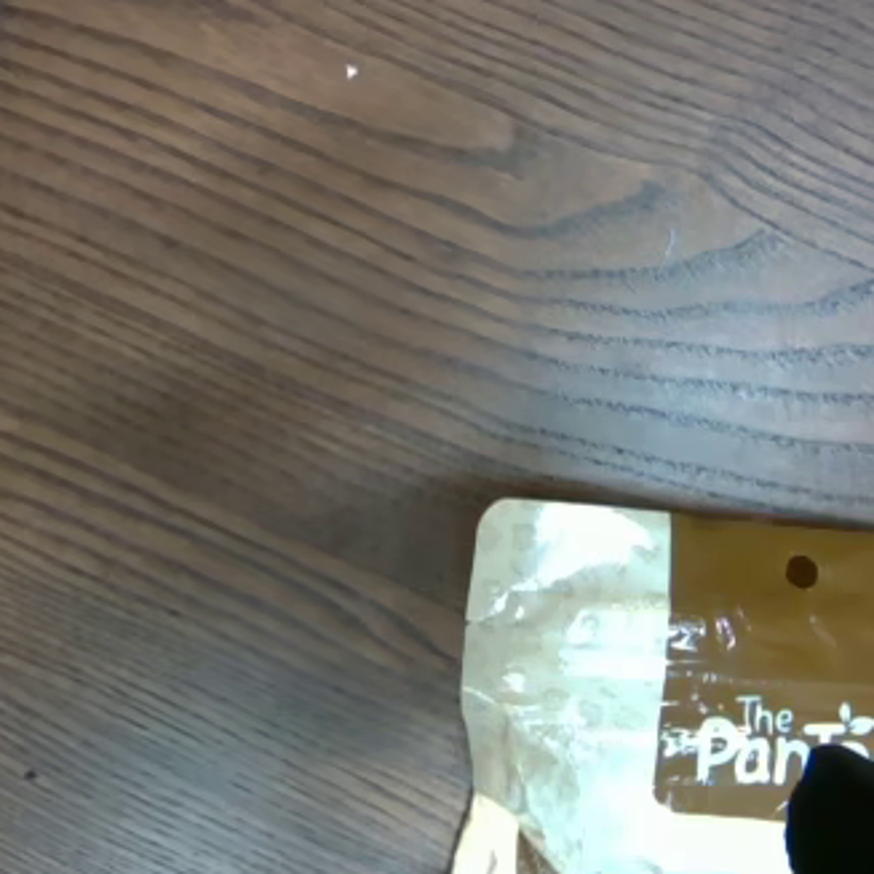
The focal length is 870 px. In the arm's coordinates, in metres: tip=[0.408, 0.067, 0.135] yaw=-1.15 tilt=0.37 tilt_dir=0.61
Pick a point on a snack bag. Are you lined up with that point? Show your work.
Snack bag: at (696, 645)
Spot straight below the gripper: (405, 553)
Gap right in the picture ≈ 0.065 m
Gap up in the picture ≈ -0.012 m
Picture right, in the arm's axes = (cos(yaw), sin(yaw)) = (cos(-1.15), sin(-1.15)) = (0.408, -0.913)
Picture up, in the arm's axes = (-sin(yaw), cos(yaw)) = (0.913, 0.408)
Move = gap right · picture right + gap up · picture up = 0.065 · (0.408, -0.913) + (-0.012) · (0.913, 0.408) = (0.016, -0.064) m
New position = tip + move = (0.408, 0.067) + (0.016, -0.064) = (0.424, 0.003) m
Length of the move = √(0.016² + (-0.064)²) = 0.066 m
Lined up (within 0.02 m)? 0.066 ≥ 0.02, so no
